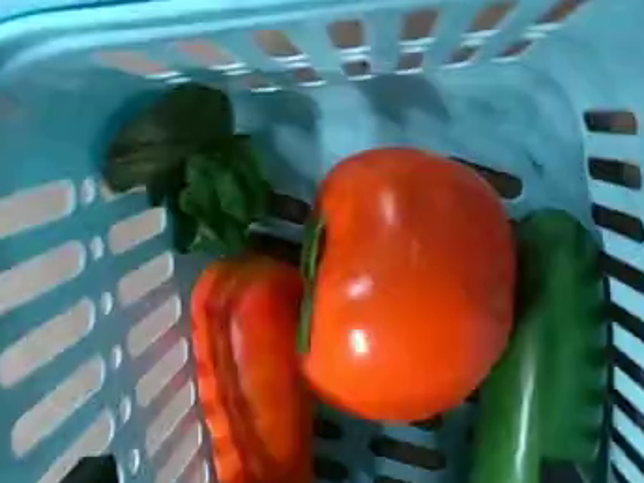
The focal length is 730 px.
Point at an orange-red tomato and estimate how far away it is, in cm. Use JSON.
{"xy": [414, 276], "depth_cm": 20.9}
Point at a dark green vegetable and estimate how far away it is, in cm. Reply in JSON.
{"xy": [180, 152], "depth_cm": 23.8}
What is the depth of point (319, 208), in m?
0.23
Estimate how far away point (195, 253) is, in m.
0.27
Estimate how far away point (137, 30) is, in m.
0.14
